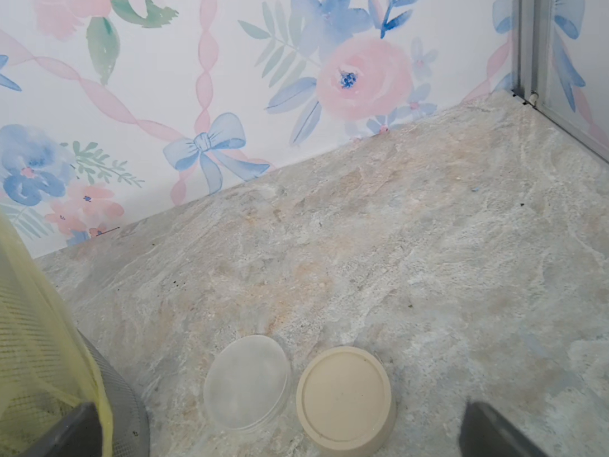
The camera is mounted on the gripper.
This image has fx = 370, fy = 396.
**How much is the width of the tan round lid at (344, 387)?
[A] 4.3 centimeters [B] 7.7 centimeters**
[B]

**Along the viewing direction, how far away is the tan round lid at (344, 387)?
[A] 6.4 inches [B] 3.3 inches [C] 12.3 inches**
[C]

